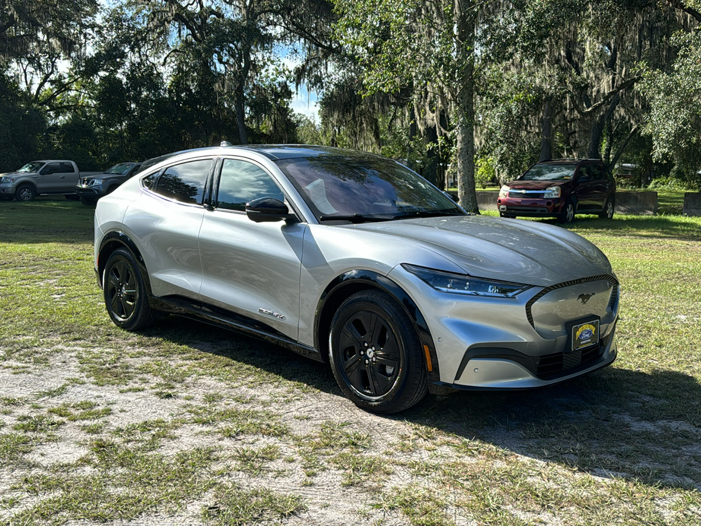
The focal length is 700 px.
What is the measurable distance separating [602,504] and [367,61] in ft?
57.8

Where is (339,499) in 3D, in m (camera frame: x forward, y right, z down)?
(3.15, -0.05, 1.07)

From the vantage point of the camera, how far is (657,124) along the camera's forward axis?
66.9ft

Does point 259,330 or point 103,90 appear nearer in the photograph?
point 259,330

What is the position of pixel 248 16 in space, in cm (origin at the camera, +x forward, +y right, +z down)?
(3218, -468, -1132)

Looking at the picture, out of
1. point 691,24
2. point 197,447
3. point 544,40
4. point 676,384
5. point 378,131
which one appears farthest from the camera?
point 378,131

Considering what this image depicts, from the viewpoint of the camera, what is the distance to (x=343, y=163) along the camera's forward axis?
17.6ft

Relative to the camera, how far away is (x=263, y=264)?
4777mm

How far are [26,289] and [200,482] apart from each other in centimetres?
574

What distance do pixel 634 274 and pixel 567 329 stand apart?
19.8 feet

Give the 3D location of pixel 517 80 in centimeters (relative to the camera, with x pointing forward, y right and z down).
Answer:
(2079, 503, -548)

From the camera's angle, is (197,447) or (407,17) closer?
(197,447)

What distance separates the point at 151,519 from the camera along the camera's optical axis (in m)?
2.94

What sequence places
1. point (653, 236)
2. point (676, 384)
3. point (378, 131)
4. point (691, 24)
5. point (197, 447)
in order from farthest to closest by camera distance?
point (378, 131)
point (691, 24)
point (653, 236)
point (676, 384)
point (197, 447)

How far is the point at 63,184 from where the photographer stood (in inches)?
1186

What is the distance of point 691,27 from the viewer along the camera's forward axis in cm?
2335

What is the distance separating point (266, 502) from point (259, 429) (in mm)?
890

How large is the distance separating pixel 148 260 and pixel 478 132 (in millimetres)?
22537

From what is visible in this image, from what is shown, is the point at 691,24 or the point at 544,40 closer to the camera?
the point at 544,40

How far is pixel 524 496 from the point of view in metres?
3.16

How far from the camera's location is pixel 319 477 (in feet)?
11.1

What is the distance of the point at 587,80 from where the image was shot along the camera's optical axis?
2634cm

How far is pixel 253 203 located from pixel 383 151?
32.5 meters
